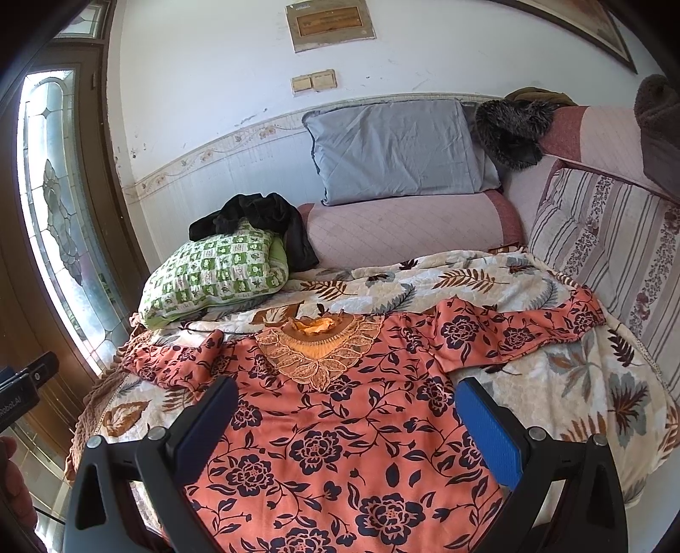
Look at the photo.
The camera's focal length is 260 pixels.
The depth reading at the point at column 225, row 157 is 89.1 cm.
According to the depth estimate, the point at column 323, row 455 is 31.0 cm from the camera.
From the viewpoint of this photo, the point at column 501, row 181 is 83.4 cm away.
